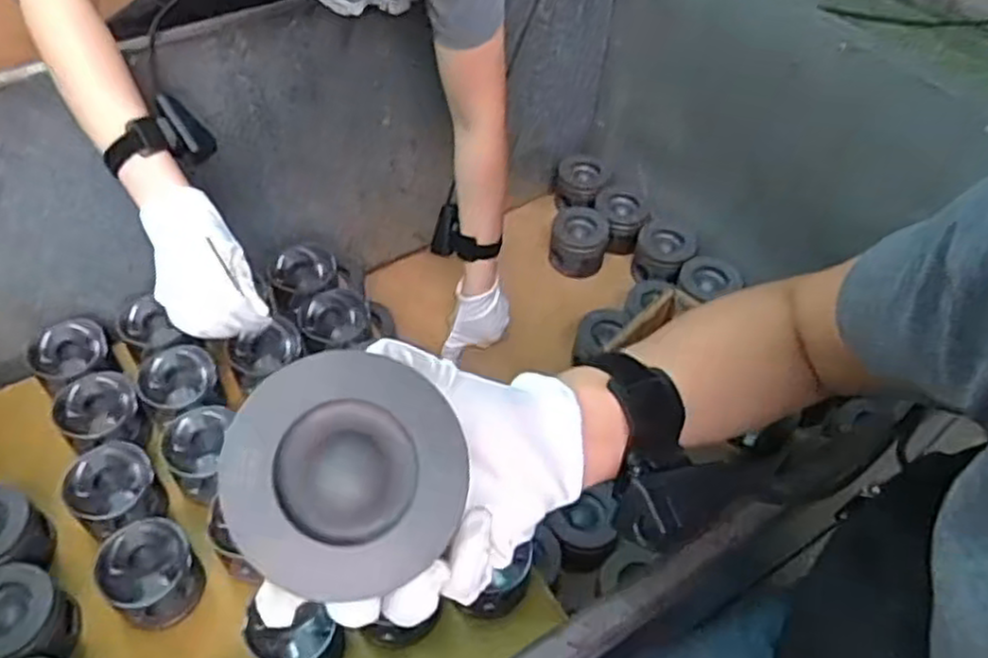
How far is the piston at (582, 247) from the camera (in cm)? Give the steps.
Endpoints: (578, 206), (578, 279)
Physical size: about 11.5 cm
Size in the image = 279 - 206 = 73 px
Focal length: about 730 px
Depth = focal length * physical size / size in the image = 730 * 11.5 / 73 = 115.0 cm
